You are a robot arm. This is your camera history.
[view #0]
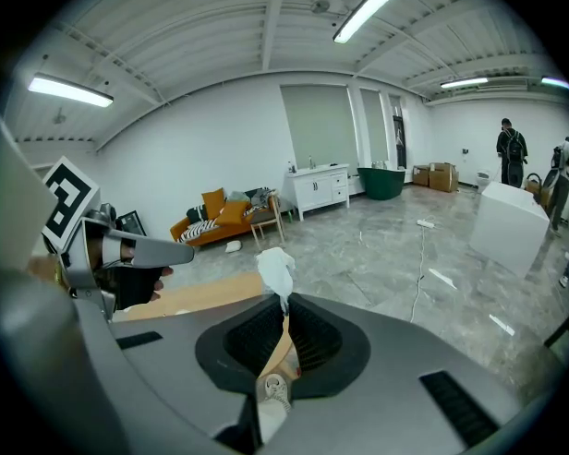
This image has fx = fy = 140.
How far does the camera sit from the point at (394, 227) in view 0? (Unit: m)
1.48 meters
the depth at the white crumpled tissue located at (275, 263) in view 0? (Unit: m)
0.11 meters
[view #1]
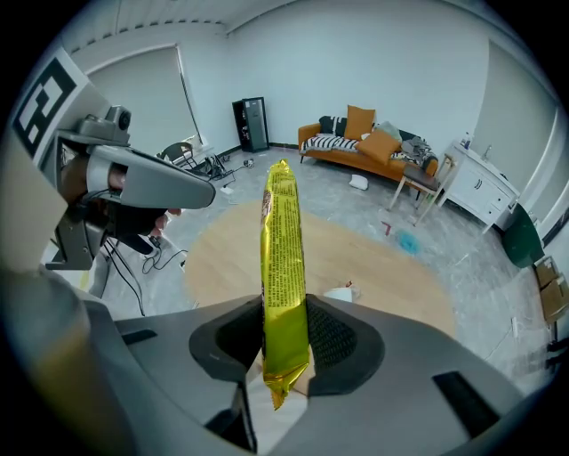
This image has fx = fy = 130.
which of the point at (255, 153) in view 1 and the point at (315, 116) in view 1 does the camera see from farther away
the point at (255, 153) in view 1
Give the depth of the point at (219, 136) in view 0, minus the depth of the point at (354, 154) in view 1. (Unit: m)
0.67 meters
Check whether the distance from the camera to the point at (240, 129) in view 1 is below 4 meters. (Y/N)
Y
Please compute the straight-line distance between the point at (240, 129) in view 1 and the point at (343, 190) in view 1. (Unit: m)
2.39 meters
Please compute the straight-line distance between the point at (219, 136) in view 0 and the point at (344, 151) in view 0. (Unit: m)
2.45 meters
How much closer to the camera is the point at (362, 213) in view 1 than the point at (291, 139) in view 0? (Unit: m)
1.10 meters
